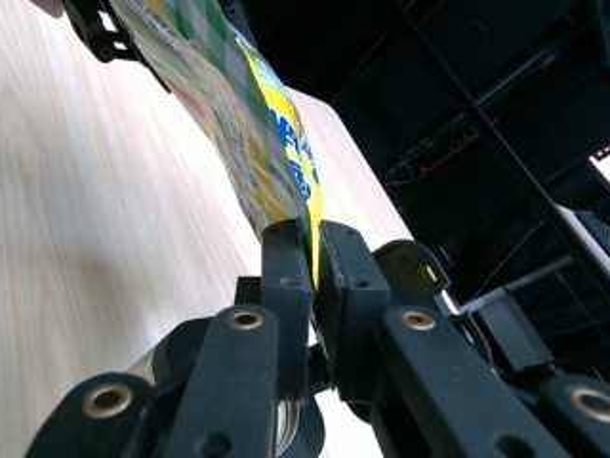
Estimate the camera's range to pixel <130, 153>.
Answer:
About 32.8 cm
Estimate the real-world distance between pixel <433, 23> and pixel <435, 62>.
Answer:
About 33.7 cm
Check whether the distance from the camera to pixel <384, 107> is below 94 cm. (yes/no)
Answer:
No
